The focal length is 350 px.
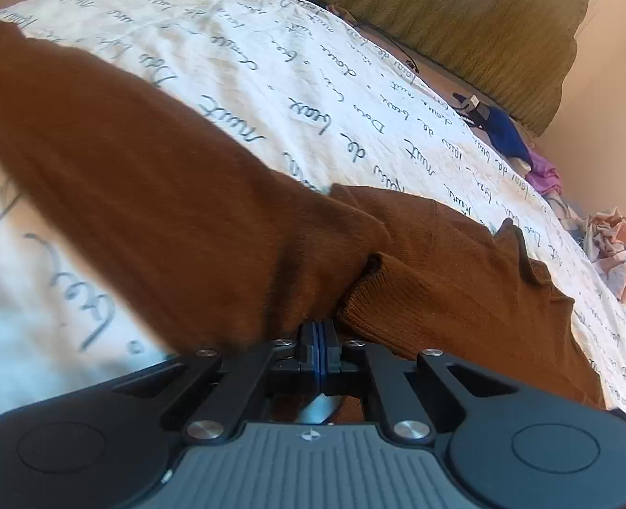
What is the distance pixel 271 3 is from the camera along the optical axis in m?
0.34

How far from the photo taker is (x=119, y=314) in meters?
0.11

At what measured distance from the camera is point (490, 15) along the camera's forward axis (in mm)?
875

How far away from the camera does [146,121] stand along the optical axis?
15.3cm

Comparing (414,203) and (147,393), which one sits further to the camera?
(414,203)

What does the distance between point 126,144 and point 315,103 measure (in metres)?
0.16

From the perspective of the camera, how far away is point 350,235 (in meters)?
0.19

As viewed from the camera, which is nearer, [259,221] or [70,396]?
[70,396]

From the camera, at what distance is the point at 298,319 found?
159 mm

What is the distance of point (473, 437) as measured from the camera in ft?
0.18

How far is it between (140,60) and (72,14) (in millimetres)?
123

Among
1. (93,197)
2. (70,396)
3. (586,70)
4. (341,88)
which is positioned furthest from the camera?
(586,70)

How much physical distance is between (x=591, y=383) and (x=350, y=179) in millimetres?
407

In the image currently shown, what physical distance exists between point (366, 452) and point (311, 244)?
0.13 m

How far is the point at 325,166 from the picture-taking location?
0.745ft

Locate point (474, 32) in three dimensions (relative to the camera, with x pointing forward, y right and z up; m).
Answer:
(0.933, 0.558, 0.753)

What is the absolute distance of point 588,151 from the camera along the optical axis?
1559 mm

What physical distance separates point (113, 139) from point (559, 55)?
1.83 m

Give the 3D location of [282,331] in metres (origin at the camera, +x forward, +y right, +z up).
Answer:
(0.152, -0.013, -0.034)

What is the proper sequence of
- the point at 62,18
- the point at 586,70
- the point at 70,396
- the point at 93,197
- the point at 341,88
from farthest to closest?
the point at 586,70, the point at 341,88, the point at 62,18, the point at 93,197, the point at 70,396

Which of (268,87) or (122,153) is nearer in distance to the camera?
(122,153)

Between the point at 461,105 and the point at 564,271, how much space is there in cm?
60.9

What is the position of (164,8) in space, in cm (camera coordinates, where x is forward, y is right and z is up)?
(25.0, -13.9, 23.0)
